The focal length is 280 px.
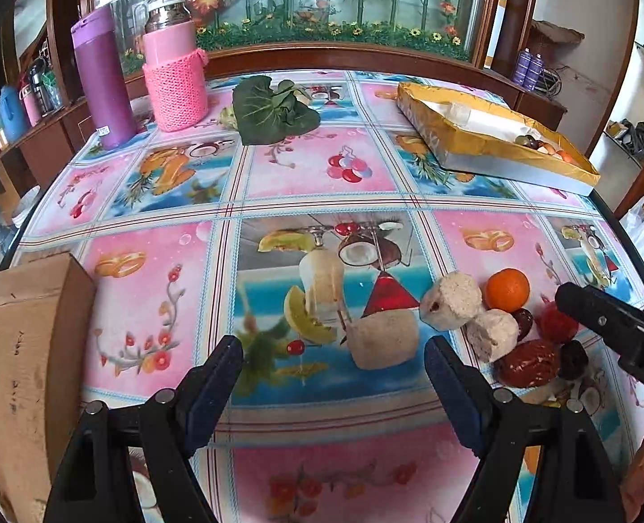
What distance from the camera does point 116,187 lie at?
0.745 ft

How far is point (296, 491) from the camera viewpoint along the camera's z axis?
9.3 centimetres

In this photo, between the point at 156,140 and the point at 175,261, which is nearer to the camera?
the point at 175,261

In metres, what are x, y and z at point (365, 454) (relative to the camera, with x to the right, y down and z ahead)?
(0.020, 0.091, 0.105)

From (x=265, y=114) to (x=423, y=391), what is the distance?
0.922 ft

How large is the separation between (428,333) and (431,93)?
1.193 ft

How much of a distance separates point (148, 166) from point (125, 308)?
0.588 ft

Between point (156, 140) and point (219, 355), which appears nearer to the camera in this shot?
point (219, 355)

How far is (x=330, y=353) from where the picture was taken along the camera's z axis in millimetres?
138

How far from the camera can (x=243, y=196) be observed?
8.29 inches

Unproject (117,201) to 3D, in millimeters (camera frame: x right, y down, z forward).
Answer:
(-203, -59, 212)

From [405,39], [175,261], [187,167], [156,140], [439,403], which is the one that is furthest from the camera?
[405,39]

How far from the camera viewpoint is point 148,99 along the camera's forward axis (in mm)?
385

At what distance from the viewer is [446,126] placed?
0.723 ft

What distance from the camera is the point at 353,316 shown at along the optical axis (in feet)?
0.50

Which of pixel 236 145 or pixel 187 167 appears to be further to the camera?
pixel 236 145

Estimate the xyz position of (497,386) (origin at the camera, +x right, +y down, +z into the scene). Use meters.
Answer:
(0.100, 0.072, 0.123)

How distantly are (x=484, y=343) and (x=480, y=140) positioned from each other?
191mm

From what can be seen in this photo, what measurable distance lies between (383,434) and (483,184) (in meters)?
0.25

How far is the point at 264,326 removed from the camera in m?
0.15

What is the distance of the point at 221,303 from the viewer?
154 mm

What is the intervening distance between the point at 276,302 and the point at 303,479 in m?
0.10

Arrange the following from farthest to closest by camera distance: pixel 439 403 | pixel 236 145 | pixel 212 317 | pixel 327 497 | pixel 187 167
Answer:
pixel 236 145, pixel 187 167, pixel 212 317, pixel 439 403, pixel 327 497
